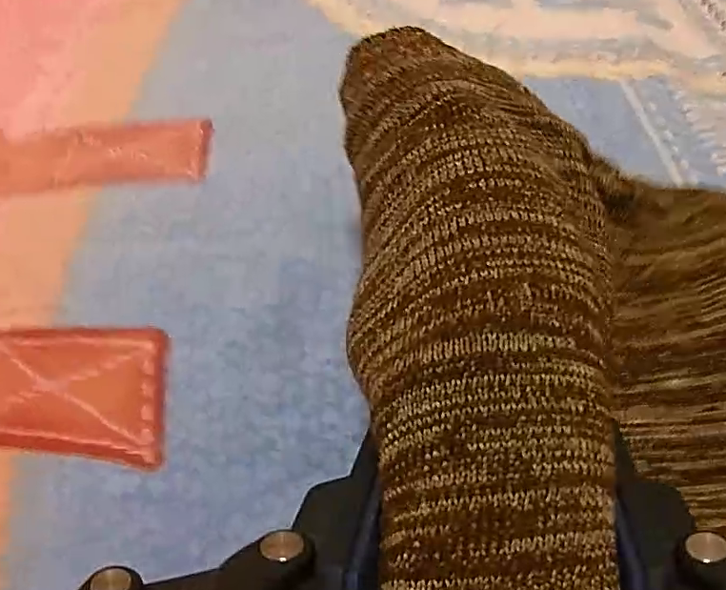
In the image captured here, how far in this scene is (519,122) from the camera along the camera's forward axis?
0.393 ft

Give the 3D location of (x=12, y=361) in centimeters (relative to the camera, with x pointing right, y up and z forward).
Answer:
(-11.4, -2.1, 16.6)

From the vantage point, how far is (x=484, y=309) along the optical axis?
94mm

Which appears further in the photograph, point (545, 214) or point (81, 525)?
point (81, 525)

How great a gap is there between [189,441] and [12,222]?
0.132 meters

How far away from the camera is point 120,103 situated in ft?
0.865

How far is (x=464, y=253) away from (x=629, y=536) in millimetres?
54

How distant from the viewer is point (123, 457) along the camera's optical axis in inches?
5.74

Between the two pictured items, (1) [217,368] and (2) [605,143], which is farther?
(2) [605,143]

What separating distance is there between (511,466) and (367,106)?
0.092 meters

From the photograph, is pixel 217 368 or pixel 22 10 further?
pixel 22 10

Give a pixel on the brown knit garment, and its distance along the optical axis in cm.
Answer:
[675, 315], 15.2 cm

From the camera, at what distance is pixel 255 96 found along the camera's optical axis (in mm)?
264

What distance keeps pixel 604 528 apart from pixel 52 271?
0.190 metres

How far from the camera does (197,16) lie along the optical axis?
1.089ft

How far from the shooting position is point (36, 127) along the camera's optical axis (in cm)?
25.5

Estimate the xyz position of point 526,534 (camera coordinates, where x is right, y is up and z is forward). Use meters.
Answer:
(0.022, -0.034, 0.076)

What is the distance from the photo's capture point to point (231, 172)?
8.88 inches
